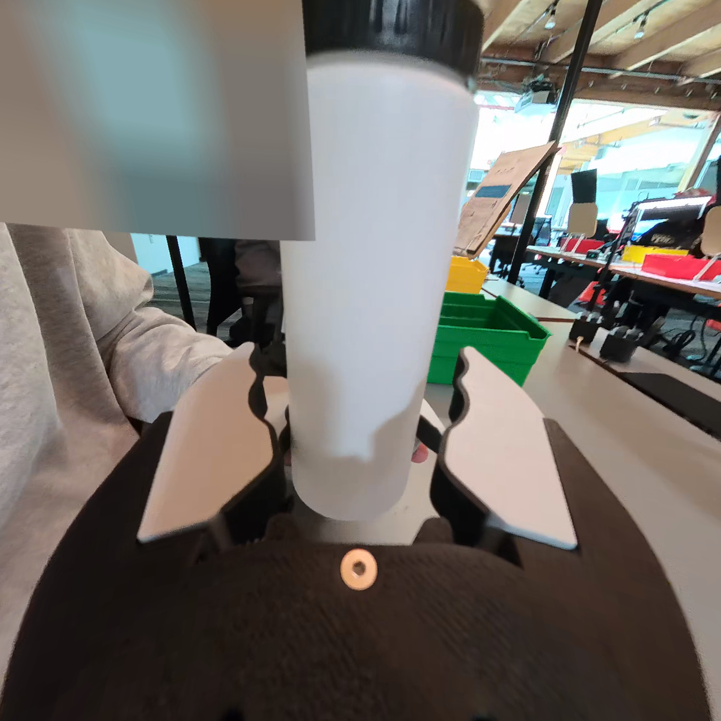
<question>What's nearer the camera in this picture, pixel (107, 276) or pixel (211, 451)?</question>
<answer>pixel (211, 451)</answer>
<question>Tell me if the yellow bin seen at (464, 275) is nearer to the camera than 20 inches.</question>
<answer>no</answer>
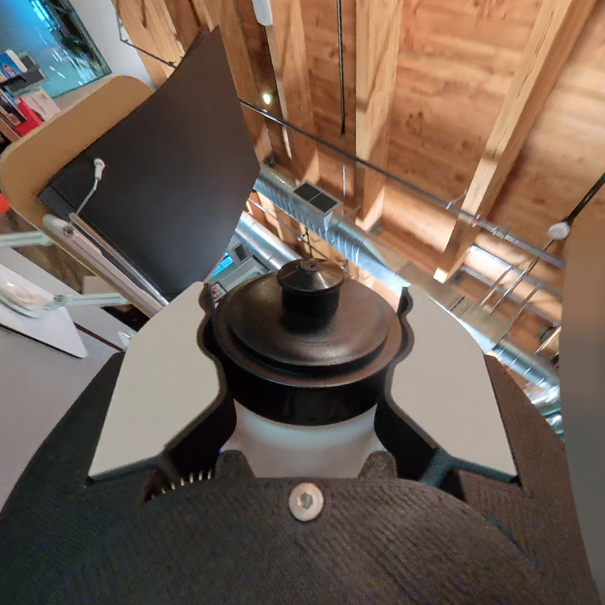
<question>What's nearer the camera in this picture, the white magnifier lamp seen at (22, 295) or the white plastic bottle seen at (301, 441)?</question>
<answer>the white plastic bottle</answer>
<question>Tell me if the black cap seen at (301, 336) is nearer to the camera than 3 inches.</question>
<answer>no</answer>
